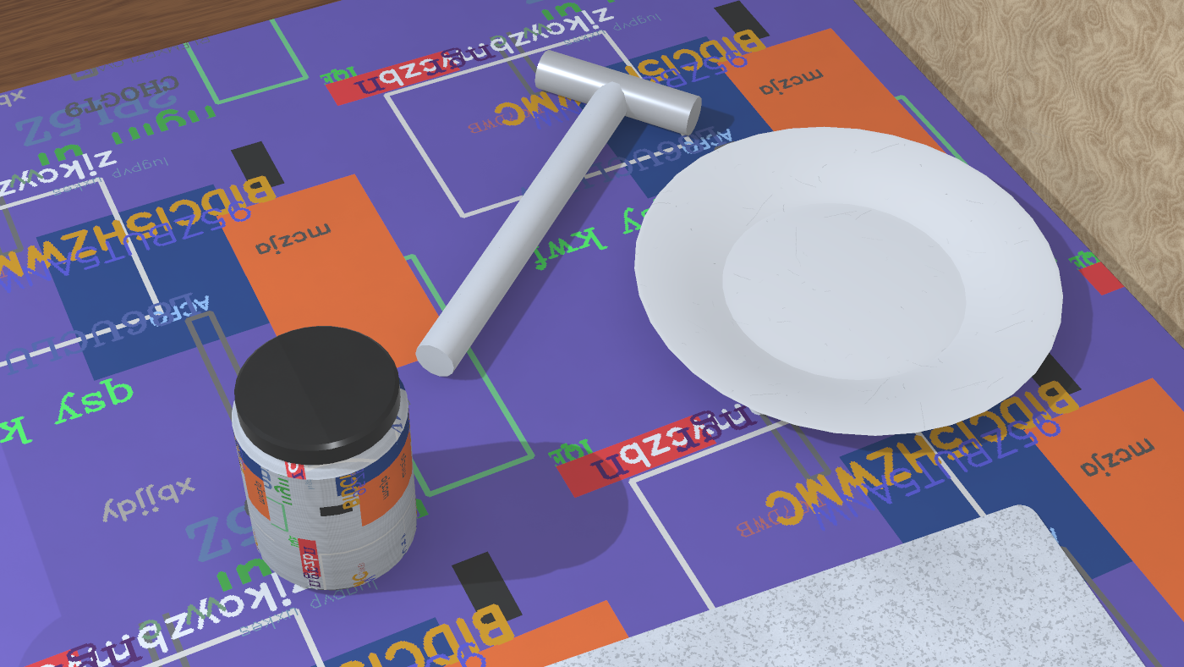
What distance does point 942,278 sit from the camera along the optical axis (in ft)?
3.578

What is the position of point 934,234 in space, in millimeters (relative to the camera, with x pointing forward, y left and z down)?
(1115, -215, -62)

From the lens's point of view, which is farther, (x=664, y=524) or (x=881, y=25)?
(x=881, y=25)

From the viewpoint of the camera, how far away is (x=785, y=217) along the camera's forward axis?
1122 mm

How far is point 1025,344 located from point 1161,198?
0.139 meters

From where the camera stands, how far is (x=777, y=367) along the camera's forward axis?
1.035 m

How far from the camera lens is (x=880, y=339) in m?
1.055

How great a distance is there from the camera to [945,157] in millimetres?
1141

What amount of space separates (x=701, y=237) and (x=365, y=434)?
0.325m

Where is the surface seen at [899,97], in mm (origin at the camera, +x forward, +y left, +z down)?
(1210, -210, -161)

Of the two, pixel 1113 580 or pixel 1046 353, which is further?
pixel 1046 353

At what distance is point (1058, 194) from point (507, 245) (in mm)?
382

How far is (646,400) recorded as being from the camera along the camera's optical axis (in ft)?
3.358

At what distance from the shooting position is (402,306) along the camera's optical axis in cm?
106.8

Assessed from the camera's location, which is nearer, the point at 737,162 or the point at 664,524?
the point at 664,524

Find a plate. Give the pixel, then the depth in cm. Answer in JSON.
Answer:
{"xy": [848, 281], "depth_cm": 108.6}

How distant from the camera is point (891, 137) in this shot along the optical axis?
3.779 feet

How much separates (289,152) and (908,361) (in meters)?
0.422
